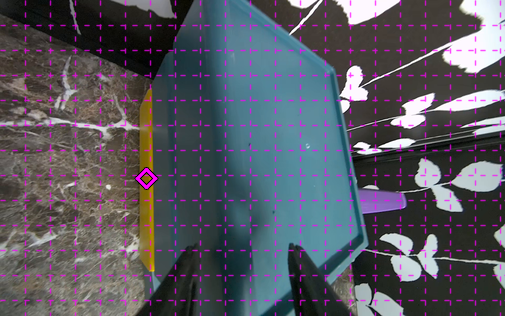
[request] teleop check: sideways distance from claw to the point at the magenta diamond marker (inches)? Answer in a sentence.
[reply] To line the gripper up with the point at the magenta diamond marker, it needs to move 4.9 inches to the left.
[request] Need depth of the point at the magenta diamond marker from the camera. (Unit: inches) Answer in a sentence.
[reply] The point at the magenta diamond marker has a depth from the camera of 8.6 inches.
